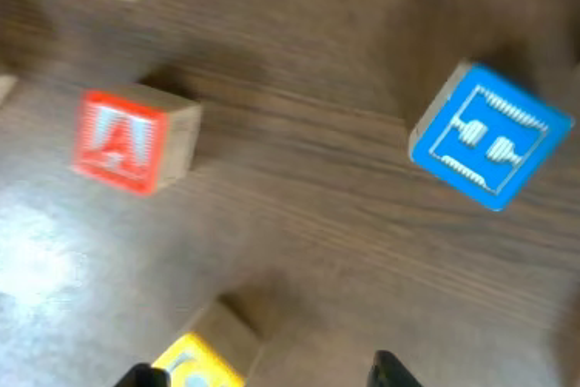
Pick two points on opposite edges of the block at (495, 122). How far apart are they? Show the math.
True span ≈ 3.0 cm
Endpoints: (455, 187), (517, 88)
Span in pixels = sqrt((517 - 455)^2 + (187 - 88)^2) = 117 px
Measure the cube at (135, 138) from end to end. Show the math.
True span ≈ 4.1 cm
Endpoints: (80, 126), (193, 152)
Span in pixels = sqrt((193 - 80)^2 + (152 - 126)^2) = 116 px
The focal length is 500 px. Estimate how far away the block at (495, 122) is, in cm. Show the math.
Distance = focal length * true span / span in pixels = 500 * 3.0 / 117 = 12.8 cm
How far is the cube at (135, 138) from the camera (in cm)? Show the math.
Distance = focal length * true span / span in pixels = 500 * 4.1 / 116 = 17.7 cm
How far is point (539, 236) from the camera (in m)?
0.168
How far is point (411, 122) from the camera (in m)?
0.169
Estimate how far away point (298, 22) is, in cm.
17.0
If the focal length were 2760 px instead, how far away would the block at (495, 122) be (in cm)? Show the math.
Distance = focal length * true span / span in pixels = 2760 * 3.0 / 117 = 70.8 cm
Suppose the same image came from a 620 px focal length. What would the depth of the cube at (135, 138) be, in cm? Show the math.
Distance = focal length * true span / span in pixels = 620 * 4.1 / 116 = 21.9 cm
